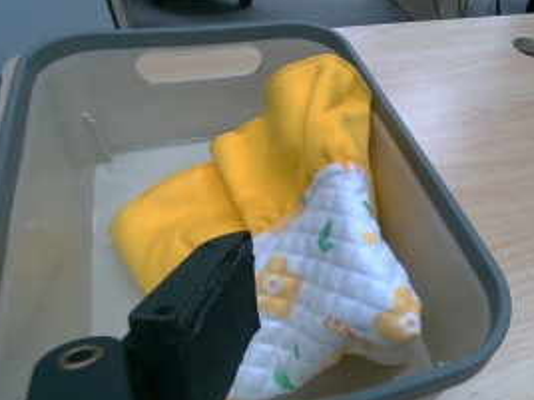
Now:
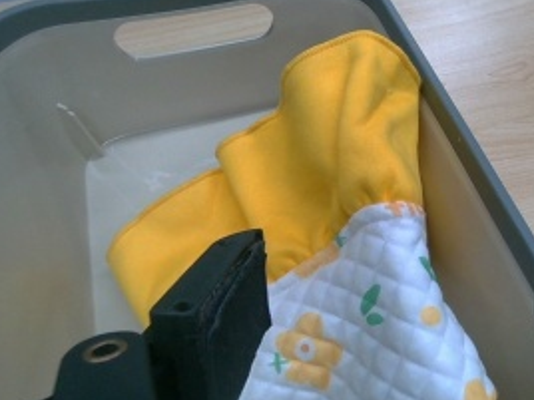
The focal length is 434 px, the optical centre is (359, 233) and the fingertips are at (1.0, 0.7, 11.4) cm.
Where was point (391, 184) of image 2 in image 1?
[343, 150]
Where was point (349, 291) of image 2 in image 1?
[310, 233]
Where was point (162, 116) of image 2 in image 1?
[165, 132]
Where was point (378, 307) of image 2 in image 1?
[330, 238]
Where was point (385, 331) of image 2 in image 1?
[335, 253]
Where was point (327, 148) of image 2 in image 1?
[297, 131]
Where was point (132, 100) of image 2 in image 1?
[142, 116]
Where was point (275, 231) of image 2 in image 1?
[254, 201]
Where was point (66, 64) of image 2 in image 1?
[95, 81]
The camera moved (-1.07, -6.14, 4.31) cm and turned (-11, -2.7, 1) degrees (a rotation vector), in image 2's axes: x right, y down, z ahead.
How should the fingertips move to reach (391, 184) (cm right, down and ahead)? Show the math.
In image 1: (343, 150)
Lens distortion: small
With the camera's turn undone = (343, 150) rotated by (11, 2.7, -1) degrees = (361, 59)
Shift in y = 59 - 184 = -125 px
Pixels from centre = 59 - 233 = -174 px
Depth = (focal length * move down - pixels from centre * move ahead) / shift = (434 * (-6.14) - (-174) * 4.31) / (-125) = (-2664.76 - (-749.94)) / (-125) = -1914.82 / (-125) = 15.3 cm
Right of the camera = (x - centre x) * depth / focal length = (391 - 359) * 15.3 / 434 = 1.1 cm
Down from the camera = (y - centre y) * depth / focal length = (184 - 233) * 15.3 / 434 = -1.7 cm
From the fingertips = (right, down, depth) - fingertips = (1.1, -1.7, 15.3) - (1.0, 0.7, 11.4) = (0.1, -2.4, 3.9) cm
Between the fingers? no
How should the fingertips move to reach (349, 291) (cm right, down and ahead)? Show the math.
In image 1: (310, 233)
Lens distortion: small
With the camera's turn undone = (310, 233) rotated by (11, 2.7, -1) degrees = (329, 150)
Shift in y = 150 - 291 = -141 px
Pixels from centre = 150 - 233 = -83 px
Depth = (focal length * move down - pixels from centre * move ahead) / shift = (434 * (-6.14) - (-83) * 4.31) / (-141) = (-2664.76 - (-357.73)) / (-141) = -2307.03 / (-141) = 16.4 cm
Right of the camera = (x - centre x) * depth / focal length = (349 - 359) * 16.4 / 434 = -0.4 cm
Down from the camera = (y - centre y) * depth / focal length = (291 - 233) * 16.4 / 434 = 2.2 cm
From the fingertips = (right, down, depth) - fingertips = (-0.4, 2.2, 16.4) - (1.0, 0.7, 11.4) = (-1.4, 1.5, 5.0) cm
Between the fingers? no
